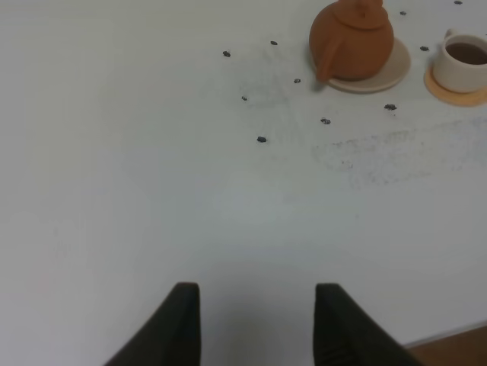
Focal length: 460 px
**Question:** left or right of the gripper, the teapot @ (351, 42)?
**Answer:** Right.

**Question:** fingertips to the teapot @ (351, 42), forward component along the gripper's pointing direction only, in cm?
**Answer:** 38.5 cm.

